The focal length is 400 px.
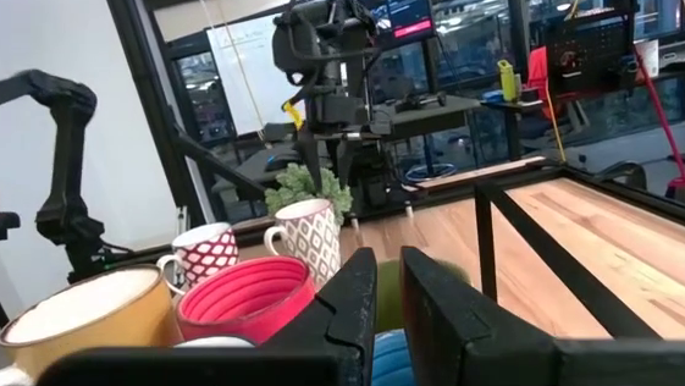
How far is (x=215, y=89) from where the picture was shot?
132.43 inches

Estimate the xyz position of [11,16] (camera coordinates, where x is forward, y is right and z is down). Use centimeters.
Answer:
(259.8, -215.1, -114.7)

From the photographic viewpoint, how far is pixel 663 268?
1.372 ft

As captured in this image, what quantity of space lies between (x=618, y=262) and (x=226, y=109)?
3.327 meters

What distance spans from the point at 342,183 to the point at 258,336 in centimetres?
40.1

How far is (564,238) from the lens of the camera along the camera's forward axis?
53.1cm

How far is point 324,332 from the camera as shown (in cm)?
6.1

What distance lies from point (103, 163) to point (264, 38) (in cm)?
159.8

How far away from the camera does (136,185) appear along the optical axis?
320.4cm

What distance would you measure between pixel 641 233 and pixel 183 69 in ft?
11.560

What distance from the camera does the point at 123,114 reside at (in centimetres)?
305.4

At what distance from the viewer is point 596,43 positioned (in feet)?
6.860

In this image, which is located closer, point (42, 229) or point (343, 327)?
point (343, 327)

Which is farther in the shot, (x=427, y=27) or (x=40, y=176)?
(x=40, y=176)

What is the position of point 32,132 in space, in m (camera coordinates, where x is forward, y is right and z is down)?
(2.798, -2.178, -0.425)

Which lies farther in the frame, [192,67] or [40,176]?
[192,67]

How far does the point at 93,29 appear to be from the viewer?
287.6cm

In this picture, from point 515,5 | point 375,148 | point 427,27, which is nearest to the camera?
point 375,148

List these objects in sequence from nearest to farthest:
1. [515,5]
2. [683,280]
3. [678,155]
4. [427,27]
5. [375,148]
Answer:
[683,280] < [375,148] < [427,27] < [678,155] < [515,5]

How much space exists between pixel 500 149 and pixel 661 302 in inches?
128.77

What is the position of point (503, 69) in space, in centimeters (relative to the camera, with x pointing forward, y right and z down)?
(260.6, 107.7, -82.7)

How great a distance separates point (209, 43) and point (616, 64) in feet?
9.406

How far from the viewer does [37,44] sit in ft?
8.897
